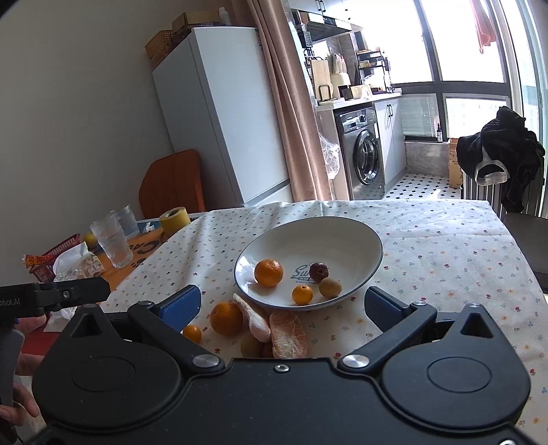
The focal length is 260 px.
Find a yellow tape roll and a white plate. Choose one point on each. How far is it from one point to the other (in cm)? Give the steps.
Yellow tape roll: at (174, 220), depth ~ 62.5 cm
White plate: at (345, 244), depth ~ 38.6 cm
Difference across the image ~ 38.0 cm
Depth difference = 62.5 - 38.6 = 23.9 cm
Distance = sqrt(difference across the image**2 + depth difference**2) = sqrt(38.0**2 + 23.9**2) = 44.9 cm
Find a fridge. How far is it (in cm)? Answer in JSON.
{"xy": [212, 84], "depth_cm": 94.8}
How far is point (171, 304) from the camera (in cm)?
9.7
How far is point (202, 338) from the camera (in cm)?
29.8
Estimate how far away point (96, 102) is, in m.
1.001
